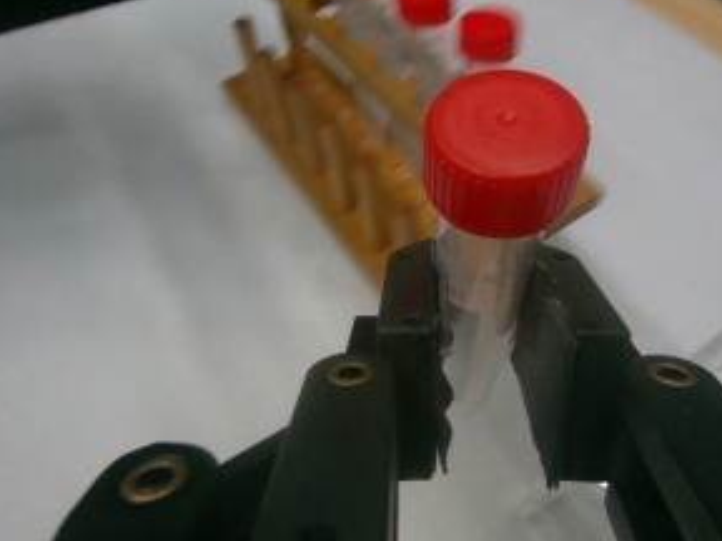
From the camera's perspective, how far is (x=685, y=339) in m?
0.243

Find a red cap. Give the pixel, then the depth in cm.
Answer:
(505, 156), 5.1 cm

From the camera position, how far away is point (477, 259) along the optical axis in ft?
0.232

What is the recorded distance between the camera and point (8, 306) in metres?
0.287

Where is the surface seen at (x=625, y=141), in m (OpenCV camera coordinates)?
(0.163, -0.080, 0.318)

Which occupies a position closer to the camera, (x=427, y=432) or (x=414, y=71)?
(x=427, y=432)

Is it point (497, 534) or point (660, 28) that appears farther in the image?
point (660, 28)

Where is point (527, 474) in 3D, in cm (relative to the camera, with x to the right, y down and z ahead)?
(6.8, 8.4, 21.8)

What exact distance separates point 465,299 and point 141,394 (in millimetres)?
211

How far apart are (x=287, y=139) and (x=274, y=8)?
0.180 meters

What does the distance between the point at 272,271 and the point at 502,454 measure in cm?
14.3

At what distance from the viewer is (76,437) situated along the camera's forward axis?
0.804 ft

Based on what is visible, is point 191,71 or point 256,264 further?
point 191,71

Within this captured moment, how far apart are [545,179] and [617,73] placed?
365 millimetres

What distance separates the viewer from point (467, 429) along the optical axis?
0.230 m

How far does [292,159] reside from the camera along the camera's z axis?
308 millimetres

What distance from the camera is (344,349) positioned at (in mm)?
258

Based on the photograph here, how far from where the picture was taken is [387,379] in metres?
0.070
